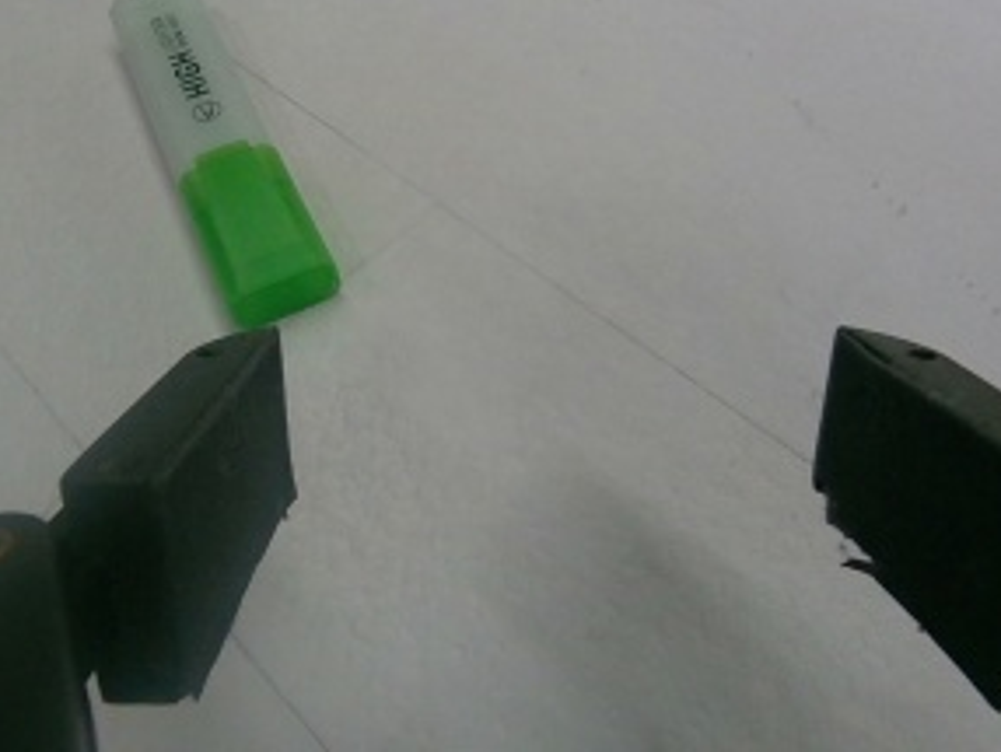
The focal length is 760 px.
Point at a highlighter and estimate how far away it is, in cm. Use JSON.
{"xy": [278, 278], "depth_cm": 15.7}
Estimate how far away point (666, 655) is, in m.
0.13
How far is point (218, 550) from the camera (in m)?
0.08
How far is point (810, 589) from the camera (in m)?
0.13
